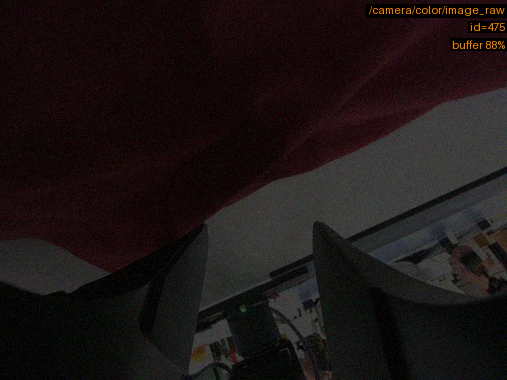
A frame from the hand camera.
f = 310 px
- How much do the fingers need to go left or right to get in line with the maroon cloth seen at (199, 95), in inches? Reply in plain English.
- For the maroon cloth seen at (199, 95): 0.6 inches to the left.
